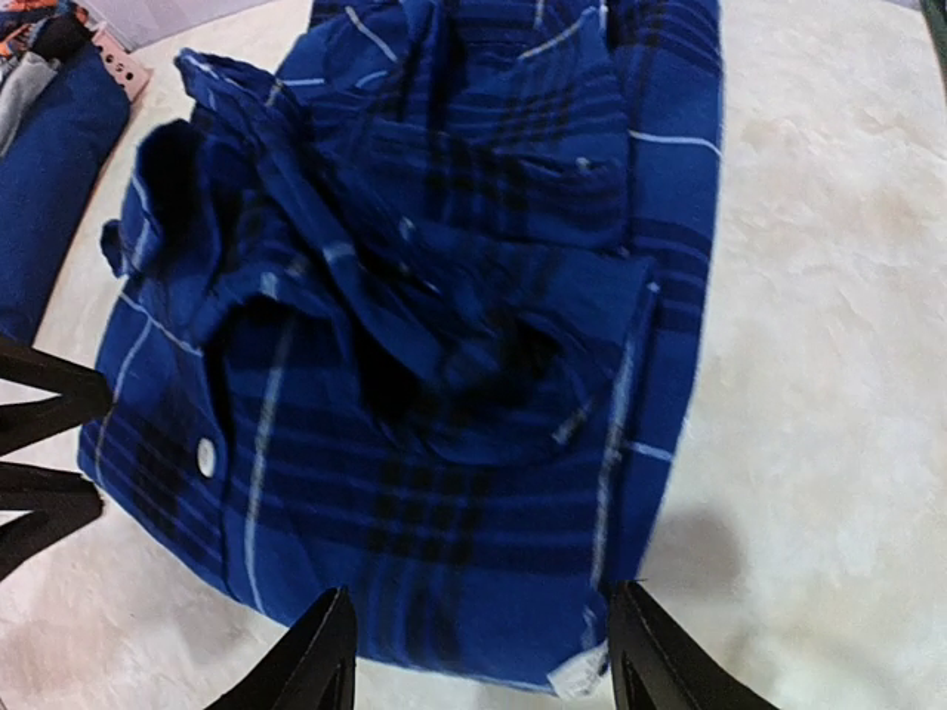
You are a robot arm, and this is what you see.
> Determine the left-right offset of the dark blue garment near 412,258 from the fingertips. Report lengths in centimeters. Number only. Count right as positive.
-1.9
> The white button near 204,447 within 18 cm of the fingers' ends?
Yes.
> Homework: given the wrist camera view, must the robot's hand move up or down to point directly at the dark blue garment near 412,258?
up
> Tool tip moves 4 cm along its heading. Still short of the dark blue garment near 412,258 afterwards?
Yes.
